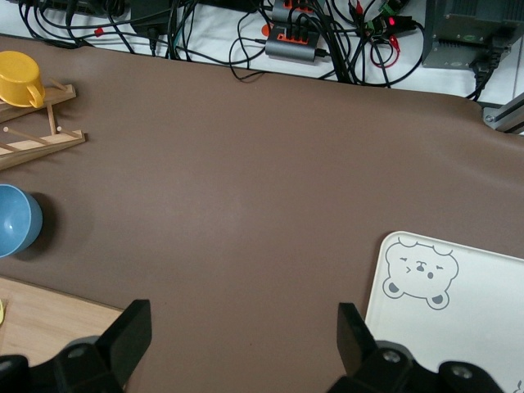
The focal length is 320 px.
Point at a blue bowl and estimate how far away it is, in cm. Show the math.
Pixel: (20, 212)
Endpoints: (21, 191), (21, 250)
Span in the image = 250 - 191 = 59 px
Real span ≈ 10.3 cm
Depth = focal length · real span / span in the image = 320 · 10.3 / 59 = 55.9 cm
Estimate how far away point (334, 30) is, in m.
0.570
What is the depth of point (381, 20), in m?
0.553
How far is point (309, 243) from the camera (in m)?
0.532
